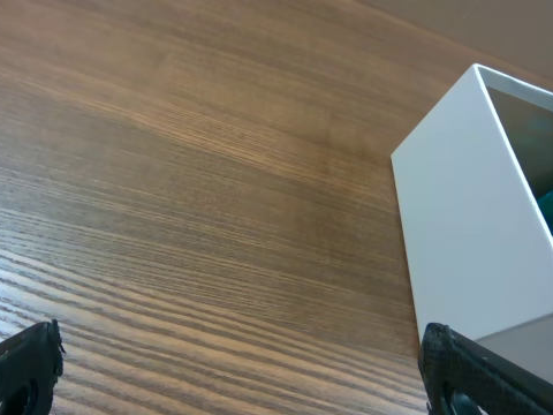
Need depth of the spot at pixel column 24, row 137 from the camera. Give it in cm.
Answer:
23.0
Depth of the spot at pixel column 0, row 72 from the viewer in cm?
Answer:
25.3
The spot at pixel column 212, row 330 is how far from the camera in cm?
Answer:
20.5
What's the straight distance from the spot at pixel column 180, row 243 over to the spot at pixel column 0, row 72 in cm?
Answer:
18.7
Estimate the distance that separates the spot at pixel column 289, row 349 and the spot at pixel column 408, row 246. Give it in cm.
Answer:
13.0
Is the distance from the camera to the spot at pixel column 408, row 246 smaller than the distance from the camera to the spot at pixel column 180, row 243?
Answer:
no
